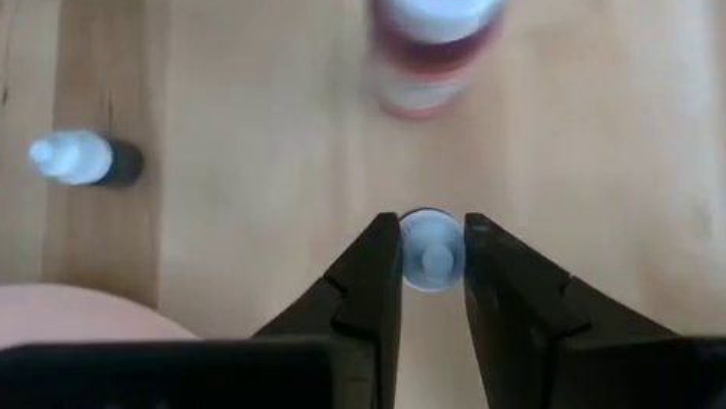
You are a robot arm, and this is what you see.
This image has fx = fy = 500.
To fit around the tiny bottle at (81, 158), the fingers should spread 0.018 m.
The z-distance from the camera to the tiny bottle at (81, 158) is 0.155 m.
